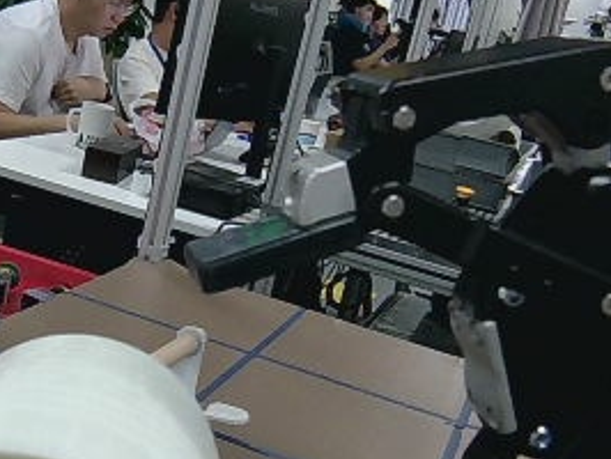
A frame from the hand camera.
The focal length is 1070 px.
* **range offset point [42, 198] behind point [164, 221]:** 86 centimetres.
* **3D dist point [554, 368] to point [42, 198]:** 213 centimetres.
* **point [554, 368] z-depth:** 25 centimetres.
